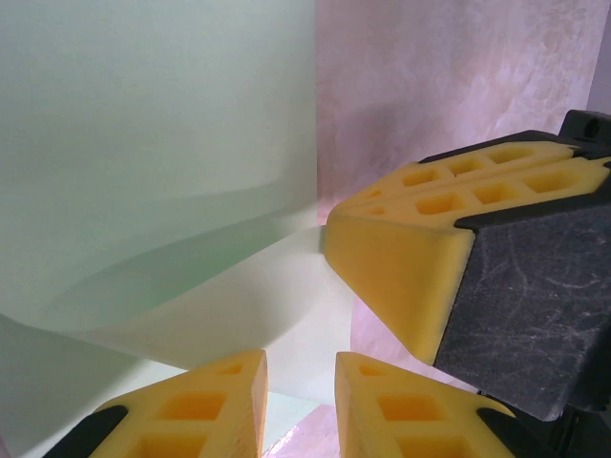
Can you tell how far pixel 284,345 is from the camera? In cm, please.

It's 13.4 centimeters away.

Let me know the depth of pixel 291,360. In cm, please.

The camera is 13.8 centimeters from pixel 291,360.

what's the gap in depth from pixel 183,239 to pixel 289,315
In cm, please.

by 3.6 centimeters

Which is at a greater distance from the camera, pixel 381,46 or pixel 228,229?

The more distant is pixel 381,46.

